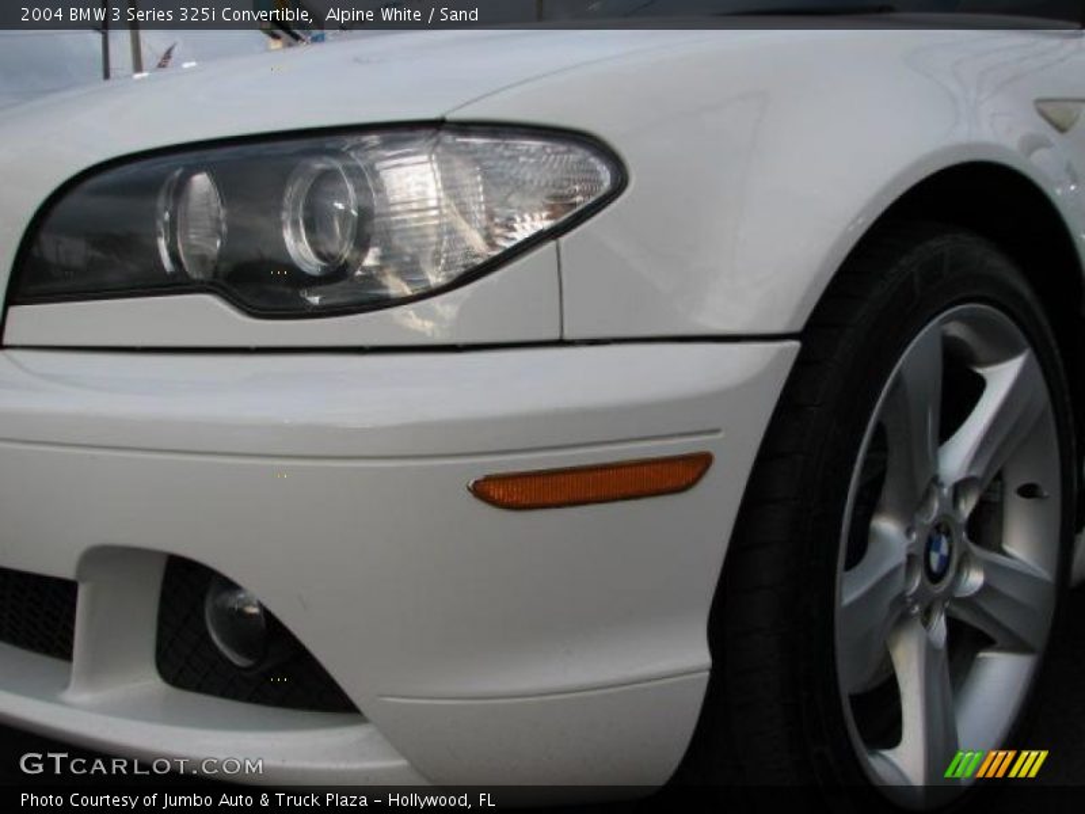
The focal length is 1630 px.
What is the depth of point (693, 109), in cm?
137.6
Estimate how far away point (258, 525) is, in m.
1.288
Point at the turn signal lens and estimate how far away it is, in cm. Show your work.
Position in the image: (593, 482)
Opposite edges: (471, 493), (709, 466)
Apparent size = √((709 - 471)² + (493 - 466)²) = 240 px
Physical size ≈ 19.2 cm
Depth = focal length × physical size / apparent size = 1630 × 19.2 / 240 = 130.4 cm
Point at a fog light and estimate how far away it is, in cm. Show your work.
Position in the image: (236, 622)
Opposite edges: (216, 575), (255, 665)
Apparent size = √((255 - 216)² + (665 - 575)²) = 98 px
Physical size ≈ 8.5 cm
Depth = focal length × physical size / apparent size = 1630 × 8.5 / 98 = 141.4 cm
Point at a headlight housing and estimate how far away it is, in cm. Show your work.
Position in the image: (315, 219)
Opposite edges: (22, 251), (619, 181)
Apparent size = √((619 - 22)² + (251 - 181)²) = 601 px
Physical size ≈ 50.5 cm
Depth = focal length × physical size / apparent size = 1630 × 50.5 / 601 = 137.0 cm
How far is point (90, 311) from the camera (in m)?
1.430
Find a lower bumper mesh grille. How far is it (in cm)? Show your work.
Position in the image: (217, 670)
Opposite edges: (159, 609), (357, 711)
Apparent size = √((357 - 159)² + (711 - 609)²) = 223 px
Physical size ≈ 19.6 cm
Depth = focal length × physical size / apparent size = 1630 × 19.6 / 223 = 143.3 cm
